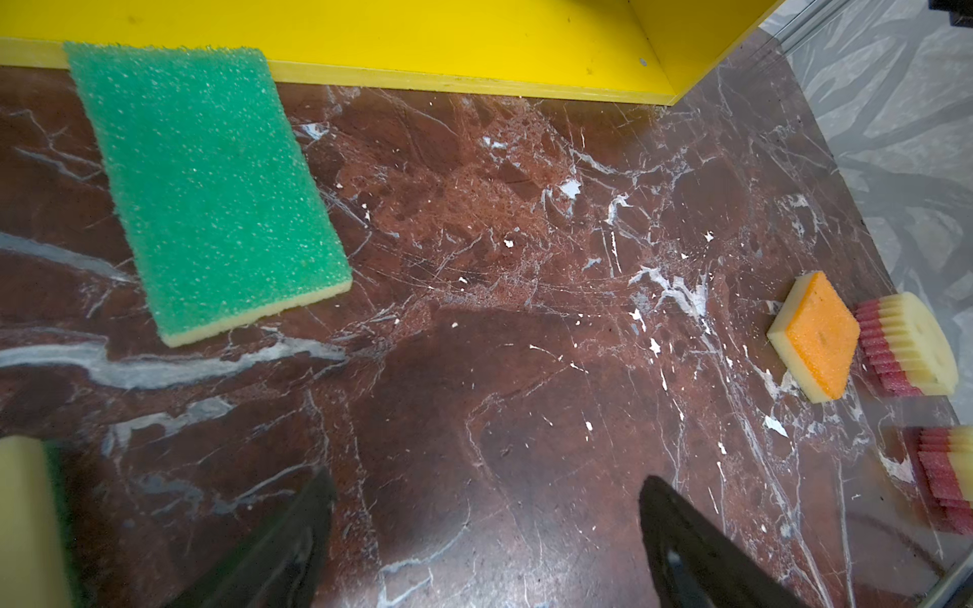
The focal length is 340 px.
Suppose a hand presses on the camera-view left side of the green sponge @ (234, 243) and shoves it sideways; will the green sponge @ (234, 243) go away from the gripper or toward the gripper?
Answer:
toward the gripper
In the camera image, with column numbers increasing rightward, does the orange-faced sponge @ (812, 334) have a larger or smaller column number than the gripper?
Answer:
larger
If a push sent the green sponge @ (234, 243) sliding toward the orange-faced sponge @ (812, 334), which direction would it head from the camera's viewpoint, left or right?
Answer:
right
